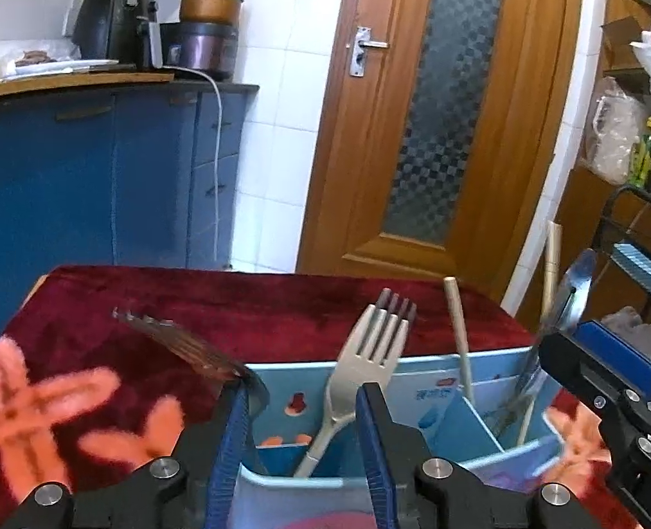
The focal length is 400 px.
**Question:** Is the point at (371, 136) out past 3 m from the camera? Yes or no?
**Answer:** No.

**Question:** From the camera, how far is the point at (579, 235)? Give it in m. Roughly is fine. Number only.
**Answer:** 1.1

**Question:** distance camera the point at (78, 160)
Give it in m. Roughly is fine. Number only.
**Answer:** 0.6

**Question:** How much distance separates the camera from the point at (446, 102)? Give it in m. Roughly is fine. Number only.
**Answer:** 1.3

